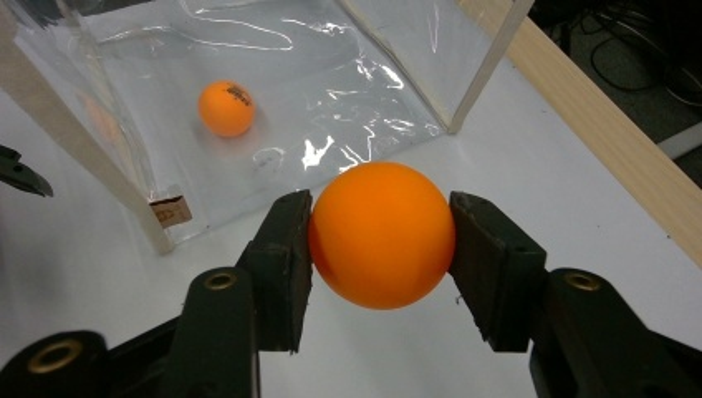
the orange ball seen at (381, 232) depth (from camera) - 8 centimeters
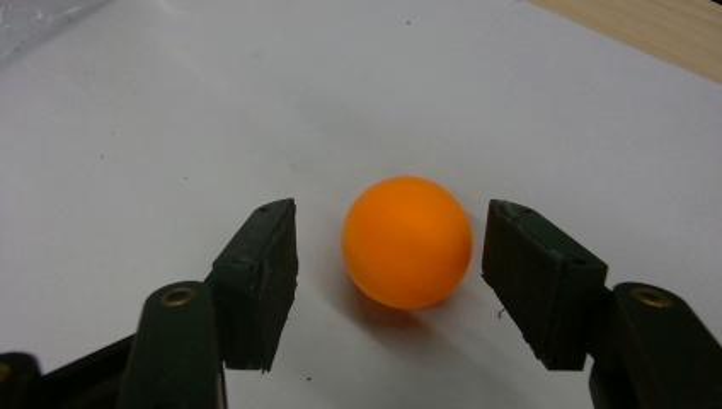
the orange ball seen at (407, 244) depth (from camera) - 10 centimeters
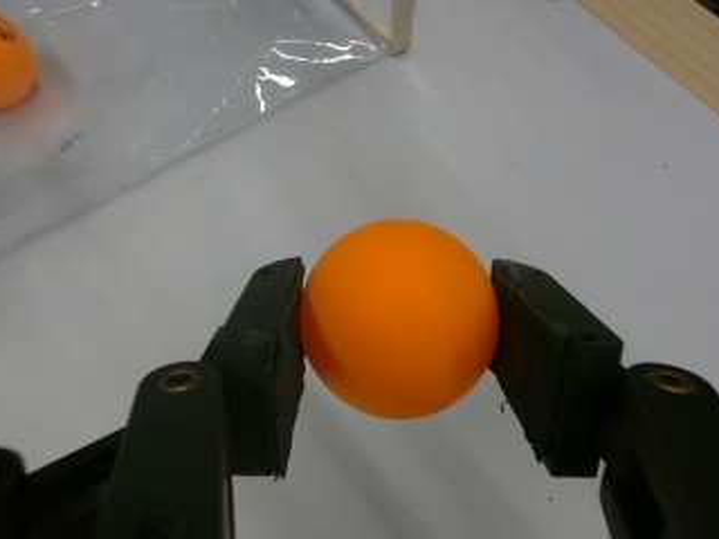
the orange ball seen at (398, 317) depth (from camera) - 8 centimeters
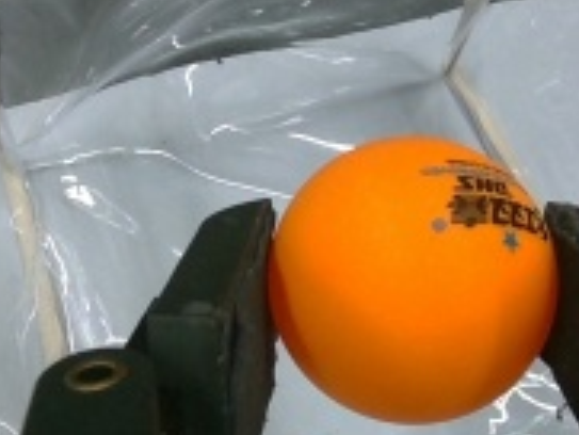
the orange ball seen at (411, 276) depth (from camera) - 8 centimeters
